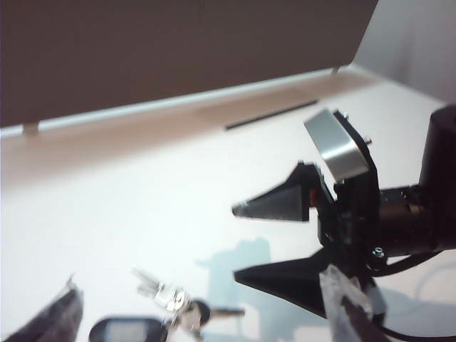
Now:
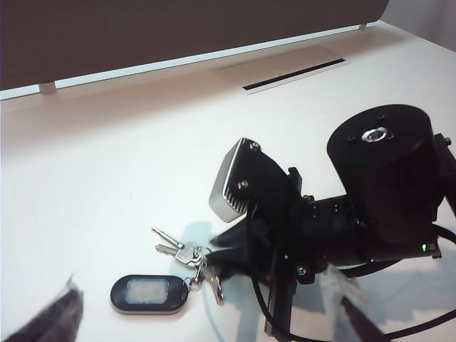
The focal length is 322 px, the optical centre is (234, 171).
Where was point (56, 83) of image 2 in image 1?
[40, 124]
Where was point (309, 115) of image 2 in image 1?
[287, 153]
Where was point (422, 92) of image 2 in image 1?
[393, 131]
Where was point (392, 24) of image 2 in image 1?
[363, 67]
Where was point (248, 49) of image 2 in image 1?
[231, 91]
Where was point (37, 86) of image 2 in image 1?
[21, 127]
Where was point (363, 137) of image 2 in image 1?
moved
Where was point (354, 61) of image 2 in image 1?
[328, 103]
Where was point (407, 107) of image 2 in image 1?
moved
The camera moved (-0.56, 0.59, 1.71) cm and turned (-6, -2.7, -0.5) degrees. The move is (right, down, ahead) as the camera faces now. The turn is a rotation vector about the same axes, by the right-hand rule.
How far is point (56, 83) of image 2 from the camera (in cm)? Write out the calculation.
Same point in image 1: (40, 124)
Lens distortion: small
Corrected for the turn = (40, 124) rotated by (6, 2.7, 0.5) degrees = (57, 89)
Parallax in y = 89 - 83 = 6 px, too small to triangulate
Depth by eye ≈ 53.0 cm
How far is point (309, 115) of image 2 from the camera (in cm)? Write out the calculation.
Same point in image 1: (287, 153)
Lens distortion: small
Corrected for the turn = (287, 153) rotated by (6, 2.7, 0.5) degrees = (304, 119)
Parallax in x = 304 - 309 = -5 px, too small to triangulate
Depth by eye ≈ 61.2 cm
